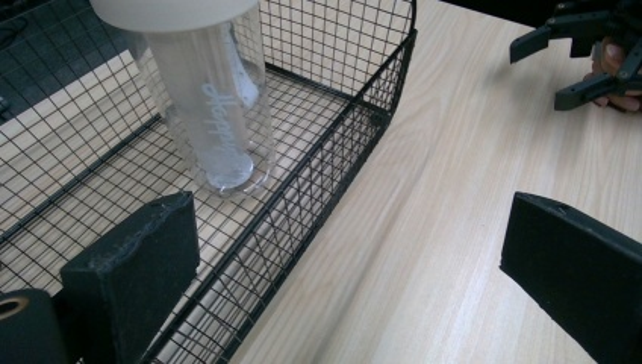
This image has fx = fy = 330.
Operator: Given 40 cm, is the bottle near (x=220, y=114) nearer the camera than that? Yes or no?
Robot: Yes
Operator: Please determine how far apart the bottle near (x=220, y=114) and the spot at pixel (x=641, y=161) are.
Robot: They're about 38.9 cm apart.
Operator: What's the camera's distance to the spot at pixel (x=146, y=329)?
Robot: Somewhere near 6.6 cm.
